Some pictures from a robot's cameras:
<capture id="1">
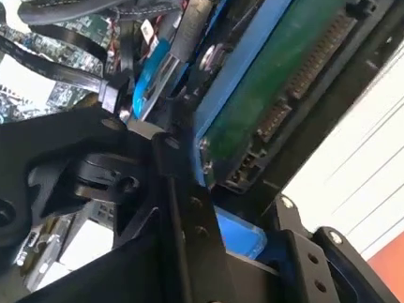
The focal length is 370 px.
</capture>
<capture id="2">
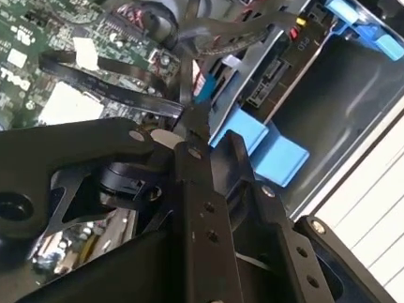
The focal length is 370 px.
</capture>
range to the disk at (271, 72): 19.8 centimeters
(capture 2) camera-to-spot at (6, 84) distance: 31.9 centimeters
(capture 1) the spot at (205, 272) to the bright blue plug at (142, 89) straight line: 17.2 centimeters
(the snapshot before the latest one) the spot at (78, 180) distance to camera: 10.1 centimeters
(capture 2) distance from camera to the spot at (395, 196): 41.1 centimeters
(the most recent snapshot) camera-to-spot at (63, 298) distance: 6.1 centimeters
